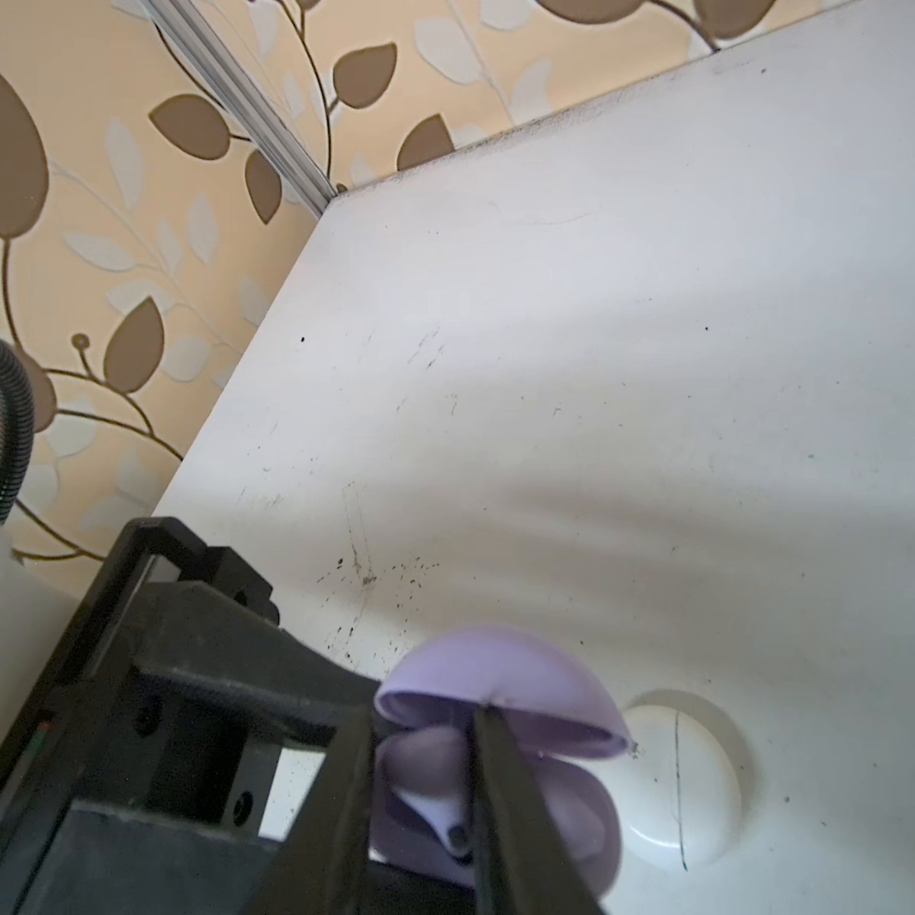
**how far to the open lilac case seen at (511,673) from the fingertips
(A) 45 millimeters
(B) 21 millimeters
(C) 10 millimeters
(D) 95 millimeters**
B

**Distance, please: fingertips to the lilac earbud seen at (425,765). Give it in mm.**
6 millimeters.

